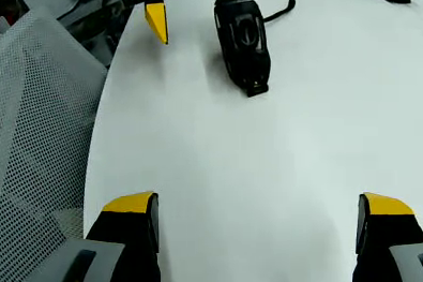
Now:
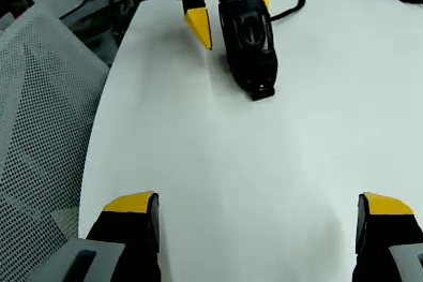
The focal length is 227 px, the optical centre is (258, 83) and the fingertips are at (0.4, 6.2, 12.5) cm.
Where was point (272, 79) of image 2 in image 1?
[265, 77]
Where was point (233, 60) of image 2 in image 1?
[230, 60]
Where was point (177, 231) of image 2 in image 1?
[176, 230]
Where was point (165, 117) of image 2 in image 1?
[164, 115]
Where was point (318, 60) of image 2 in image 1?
[309, 59]
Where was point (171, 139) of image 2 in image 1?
[171, 136]
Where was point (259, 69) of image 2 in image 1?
[253, 68]
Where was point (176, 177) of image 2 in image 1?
[174, 176]
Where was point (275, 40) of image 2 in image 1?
[268, 40]
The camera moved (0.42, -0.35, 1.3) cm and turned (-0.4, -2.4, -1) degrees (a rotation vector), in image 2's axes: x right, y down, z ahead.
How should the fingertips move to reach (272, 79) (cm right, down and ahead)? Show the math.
In image 1: (265, 77)
Lens distortion: small
Without the rotation = (265, 77) rotated by (0.4, 2.4, 1) degrees = (275, 76)
Parallax in x = 275 - 272 = 3 px, too small to triangulate
Depth ≈ 21.9 cm
Right of the camera = (x - centre x) * depth / focal length = (272 - 258) * 21.9 / 227 = 1.4 cm
Down from the camera = (y - centre y) * depth / focal length = (79 - 83) * 21.9 / 227 = -0.4 cm
Offset = (right, down, depth) - fingertips = (1.4, -0.4, 21.9) - (0.4, 6.2, 12.5) = (1.0, -6.6, 9.4) cm
Between the fingers? no
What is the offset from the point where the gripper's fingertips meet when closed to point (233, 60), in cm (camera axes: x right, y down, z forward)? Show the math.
In image 1: (230, 60)
Lens distortion: small
Without the rotation = (230, 60) rotated by (0.4, 2.4, 1) degrees = (240, 58)
Parallax in x = 240 - 233 = 7 px, too small to triangulate
Depth ≈ 22.2 cm
Right of the camera = (x - centre x) * depth / focal length = (233 - 258) * 22.2 / 227 = -2.4 cm
Down from the camera = (y - centre y) * depth / focal length = (60 - 83) * 22.2 / 227 = -2.2 cm
Offset = (right, down, depth) - fingertips = (-2.4, -2.2, 22.2) - (0.4, 6.2, 12.5) = (-2.8, -8.4, 9.7) cm
Between the fingers? no
